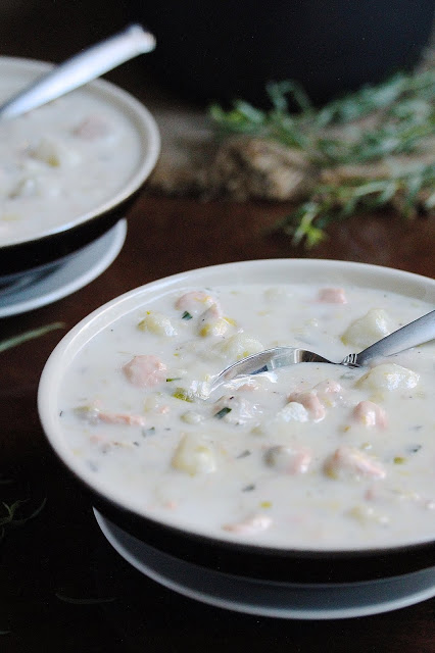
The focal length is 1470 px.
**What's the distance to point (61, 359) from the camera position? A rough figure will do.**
21 in

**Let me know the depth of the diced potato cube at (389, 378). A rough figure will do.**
21 in

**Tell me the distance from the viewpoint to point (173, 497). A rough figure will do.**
19 in

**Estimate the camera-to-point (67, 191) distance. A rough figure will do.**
27 in

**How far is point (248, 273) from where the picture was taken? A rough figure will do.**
23 in

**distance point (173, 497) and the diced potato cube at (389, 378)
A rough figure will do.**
4 in

